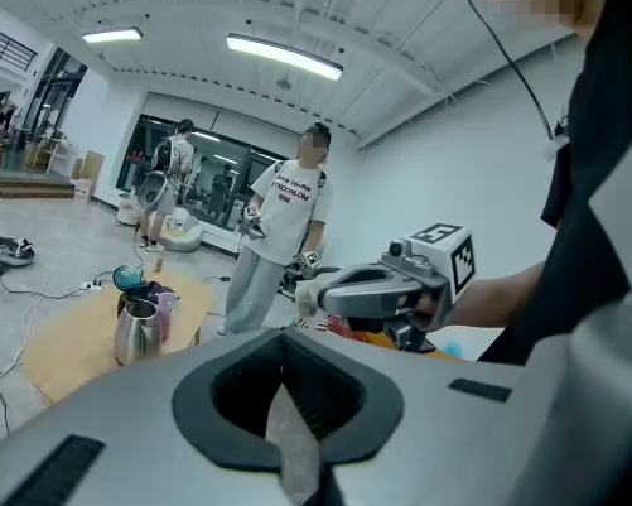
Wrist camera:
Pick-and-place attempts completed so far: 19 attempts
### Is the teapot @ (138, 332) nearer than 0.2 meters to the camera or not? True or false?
false

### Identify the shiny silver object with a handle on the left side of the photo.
It is a metal pitcher.

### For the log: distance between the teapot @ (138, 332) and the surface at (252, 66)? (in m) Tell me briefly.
It's about 3.26 meters.

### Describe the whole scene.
Several people are in a bright room with white walls and long ceiling lights, and some of them hold hand-held grippers. A low tan table on the left has a metal pitcher and other items on it, and cables run across the floor. Large dark windows are in the background.

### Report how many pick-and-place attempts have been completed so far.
So far, 19 attempts have been completed.

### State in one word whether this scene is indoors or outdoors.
Indoors

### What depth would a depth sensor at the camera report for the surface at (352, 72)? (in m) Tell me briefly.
Approximately 1.70 meters.

